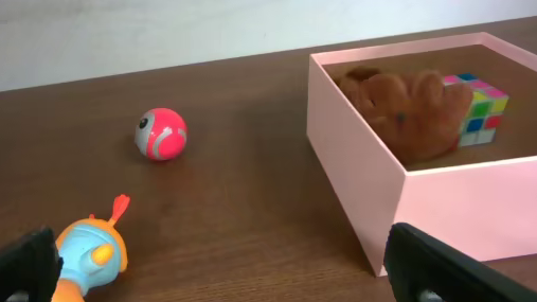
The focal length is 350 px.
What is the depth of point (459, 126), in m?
0.331
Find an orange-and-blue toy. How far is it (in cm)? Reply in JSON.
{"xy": [91, 246], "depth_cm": 24.8}
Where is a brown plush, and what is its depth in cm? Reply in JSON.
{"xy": [413, 109], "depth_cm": 32.0}
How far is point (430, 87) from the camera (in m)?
0.323
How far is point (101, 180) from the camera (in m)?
0.384
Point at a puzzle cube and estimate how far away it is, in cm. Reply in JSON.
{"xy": [489, 101], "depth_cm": 33.1}
